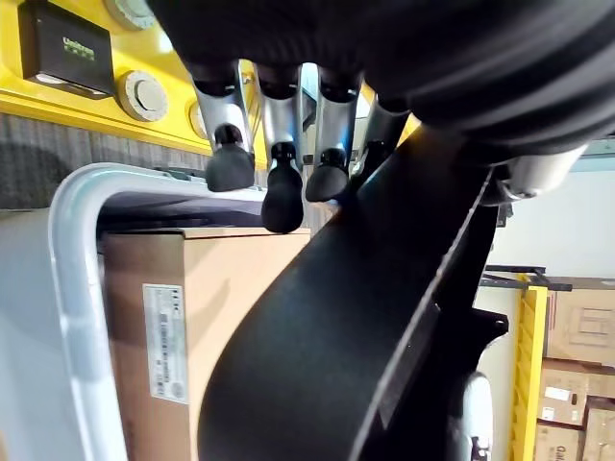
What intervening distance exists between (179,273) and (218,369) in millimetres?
246

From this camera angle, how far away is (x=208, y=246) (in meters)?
0.32

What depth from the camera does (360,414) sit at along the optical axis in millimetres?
61

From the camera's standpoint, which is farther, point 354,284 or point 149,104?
point 149,104

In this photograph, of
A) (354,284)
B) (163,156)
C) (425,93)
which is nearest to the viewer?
(425,93)

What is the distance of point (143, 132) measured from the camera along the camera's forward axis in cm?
51.7

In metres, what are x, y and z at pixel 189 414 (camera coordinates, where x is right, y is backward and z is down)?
(-0.124, -0.299, 0.167)

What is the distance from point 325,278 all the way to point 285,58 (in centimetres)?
5.5

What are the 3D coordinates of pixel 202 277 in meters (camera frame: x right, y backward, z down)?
(-0.117, -0.313, 0.031)

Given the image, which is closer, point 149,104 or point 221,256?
point 221,256

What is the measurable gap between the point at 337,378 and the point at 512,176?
0.09m

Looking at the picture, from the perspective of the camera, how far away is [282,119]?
0.11 metres

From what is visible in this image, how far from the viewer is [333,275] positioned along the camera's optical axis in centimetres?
8.4

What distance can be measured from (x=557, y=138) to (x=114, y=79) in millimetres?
594

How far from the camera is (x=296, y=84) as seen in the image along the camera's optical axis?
0.10 meters

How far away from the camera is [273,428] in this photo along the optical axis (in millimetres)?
64

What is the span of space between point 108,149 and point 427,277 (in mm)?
574

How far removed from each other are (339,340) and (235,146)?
3.16 inches

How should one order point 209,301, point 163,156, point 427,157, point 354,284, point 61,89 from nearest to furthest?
point 354,284 → point 427,157 → point 209,301 → point 61,89 → point 163,156

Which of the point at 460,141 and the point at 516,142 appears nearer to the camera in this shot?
the point at 516,142

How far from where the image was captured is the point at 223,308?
13.16 inches

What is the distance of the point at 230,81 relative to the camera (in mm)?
95

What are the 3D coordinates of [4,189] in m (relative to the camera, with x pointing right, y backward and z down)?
(-0.397, -0.378, -0.075)
